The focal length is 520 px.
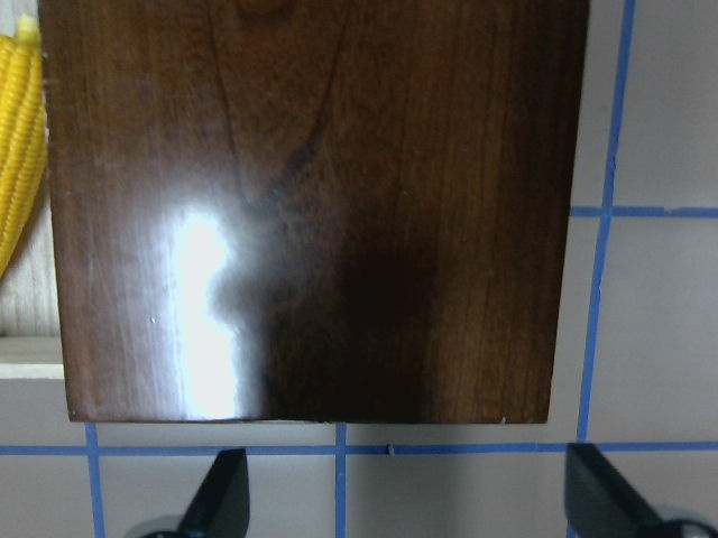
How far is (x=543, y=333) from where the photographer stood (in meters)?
0.28

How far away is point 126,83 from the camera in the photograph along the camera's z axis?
24.7cm

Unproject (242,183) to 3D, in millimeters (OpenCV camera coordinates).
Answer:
(-59, -44, 259)

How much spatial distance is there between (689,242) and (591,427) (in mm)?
203

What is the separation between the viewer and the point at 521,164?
26.3 centimetres

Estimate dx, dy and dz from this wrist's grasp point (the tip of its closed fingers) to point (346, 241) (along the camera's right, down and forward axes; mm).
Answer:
(-21, -73, 107)

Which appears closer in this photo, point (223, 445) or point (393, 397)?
point (393, 397)

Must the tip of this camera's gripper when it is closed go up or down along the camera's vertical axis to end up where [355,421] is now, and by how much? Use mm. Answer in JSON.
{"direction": "down", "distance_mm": 26}

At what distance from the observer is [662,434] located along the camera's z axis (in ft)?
1.73

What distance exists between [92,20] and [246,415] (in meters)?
0.21

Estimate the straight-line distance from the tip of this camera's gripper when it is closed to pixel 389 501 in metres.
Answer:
0.41

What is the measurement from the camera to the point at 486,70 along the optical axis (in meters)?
0.25

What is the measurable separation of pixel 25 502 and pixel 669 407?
651 mm

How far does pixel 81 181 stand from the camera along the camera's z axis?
255 mm

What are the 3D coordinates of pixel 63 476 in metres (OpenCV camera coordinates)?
(-0.294, 0.203, 0.511)

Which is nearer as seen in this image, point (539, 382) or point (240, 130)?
point (240, 130)

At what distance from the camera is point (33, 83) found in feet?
1.06

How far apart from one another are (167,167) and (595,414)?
1.525 feet

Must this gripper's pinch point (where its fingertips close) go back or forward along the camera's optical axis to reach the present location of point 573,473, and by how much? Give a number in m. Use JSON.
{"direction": "back", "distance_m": 0.021}

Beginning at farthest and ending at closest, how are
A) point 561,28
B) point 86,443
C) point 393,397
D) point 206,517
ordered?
point 86,443, point 393,397, point 561,28, point 206,517

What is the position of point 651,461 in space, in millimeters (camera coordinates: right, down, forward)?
(297, 196, 533)

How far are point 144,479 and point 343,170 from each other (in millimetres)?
416

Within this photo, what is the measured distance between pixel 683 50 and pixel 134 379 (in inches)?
20.22

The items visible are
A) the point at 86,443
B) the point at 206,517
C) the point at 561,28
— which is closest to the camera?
the point at 206,517

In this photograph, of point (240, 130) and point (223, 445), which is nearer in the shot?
point (240, 130)

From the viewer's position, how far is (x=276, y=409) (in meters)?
0.28

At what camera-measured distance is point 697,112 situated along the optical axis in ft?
1.54
